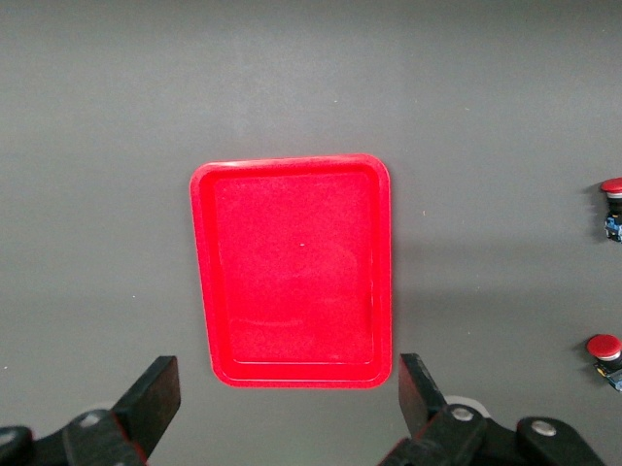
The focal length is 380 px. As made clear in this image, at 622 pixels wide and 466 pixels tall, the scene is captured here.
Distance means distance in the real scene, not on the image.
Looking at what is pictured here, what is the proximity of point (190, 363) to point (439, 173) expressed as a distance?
473 mm

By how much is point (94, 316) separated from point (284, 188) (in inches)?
14.63

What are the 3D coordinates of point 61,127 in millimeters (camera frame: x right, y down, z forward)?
(-359, -156, 532)

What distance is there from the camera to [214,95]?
50.2cm

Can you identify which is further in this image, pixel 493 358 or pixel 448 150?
pixel 493 358

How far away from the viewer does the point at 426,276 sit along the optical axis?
529 mm

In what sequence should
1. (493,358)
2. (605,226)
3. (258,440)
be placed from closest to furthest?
(605,226), (493,358), (258,440)

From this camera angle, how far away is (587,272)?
50.7 cm

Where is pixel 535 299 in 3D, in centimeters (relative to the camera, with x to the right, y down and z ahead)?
(30.9, 8.7, 52.2)

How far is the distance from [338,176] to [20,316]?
22.07 inches

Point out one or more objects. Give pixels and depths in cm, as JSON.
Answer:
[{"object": "red tray", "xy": [293, 163], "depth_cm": 49.3}, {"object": "red buttons", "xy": [604, 350], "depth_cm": 50.2}]

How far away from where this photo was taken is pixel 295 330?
565mm

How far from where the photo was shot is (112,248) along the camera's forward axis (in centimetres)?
56.5

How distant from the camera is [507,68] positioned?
18.20 inches

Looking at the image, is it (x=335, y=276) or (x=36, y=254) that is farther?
(x=36, y=254)

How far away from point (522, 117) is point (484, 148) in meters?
0.057

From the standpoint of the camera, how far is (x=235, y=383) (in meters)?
0.567

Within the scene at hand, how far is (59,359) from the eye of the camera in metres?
0.619
